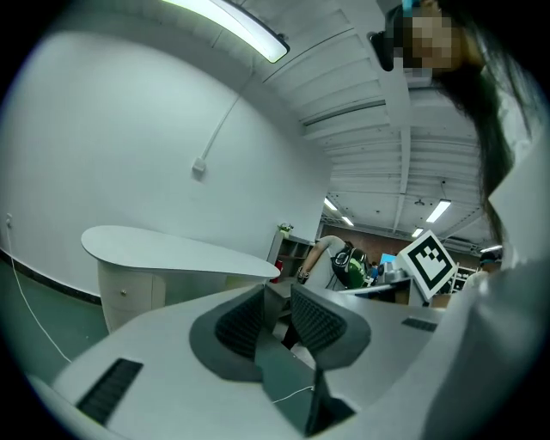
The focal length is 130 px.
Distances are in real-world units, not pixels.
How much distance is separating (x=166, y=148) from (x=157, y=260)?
80.5 cm

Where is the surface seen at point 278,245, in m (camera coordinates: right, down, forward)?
(0.033, 0.324, 1.608)

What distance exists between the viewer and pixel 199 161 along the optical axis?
0.88m

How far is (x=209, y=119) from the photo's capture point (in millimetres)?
854

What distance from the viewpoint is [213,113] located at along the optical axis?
85.9 centimetres

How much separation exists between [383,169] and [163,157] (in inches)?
119.63

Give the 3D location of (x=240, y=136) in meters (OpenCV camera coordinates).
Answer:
(-0.333, -0.792, 1.083)

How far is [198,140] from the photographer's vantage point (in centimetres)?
85.0

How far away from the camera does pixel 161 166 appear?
71.2cm

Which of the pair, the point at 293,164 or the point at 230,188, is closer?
the point at 230,188

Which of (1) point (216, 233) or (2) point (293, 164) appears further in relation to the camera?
(2) point (293, 164)

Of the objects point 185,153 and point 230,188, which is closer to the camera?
point 185,153

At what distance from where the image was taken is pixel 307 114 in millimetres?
1489

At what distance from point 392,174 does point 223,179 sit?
2.77 metres

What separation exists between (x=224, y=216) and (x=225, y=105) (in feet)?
3.39

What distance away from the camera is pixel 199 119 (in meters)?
0.81

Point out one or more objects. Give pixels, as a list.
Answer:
- table (171, 250)

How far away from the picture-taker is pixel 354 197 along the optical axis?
3203 millimetres
